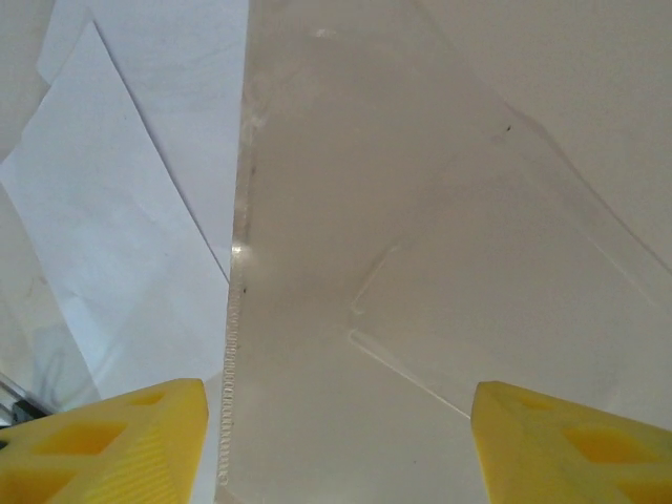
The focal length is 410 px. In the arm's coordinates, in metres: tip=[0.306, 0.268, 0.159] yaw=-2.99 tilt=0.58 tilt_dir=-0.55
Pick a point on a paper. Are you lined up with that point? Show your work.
Paper: pixel (175, 49)
Where the gripper would land: (460, 290)
Error right in the image: about -0.205 m
Error up in the image: about 0.158 m
Image right, in the arm's axes = (cos(yaw), sin(yaw)) = (cos(-2.99), sin(-2.99)) = (-0.989, -0.151)
Image up, in the arm's axes = (-sin(yaw), cos(yaw)) = (0.151, -0.989)
Move = error right * image right + error up * image up = -0.205 * (-0.989, -0.151) + 0.158 * (0.151, -0.989) = (0.227, -0.125) m
New position = tip + move = (0.306, 0.268) + (0.227, -0.125) = (0.533, 0.143) m
Distance to move = sqrt(0.227^2 + (-0.125)^2) = 0.259 m
Lined up (within 0.02 m)? 0.259 >= 0.02, so no
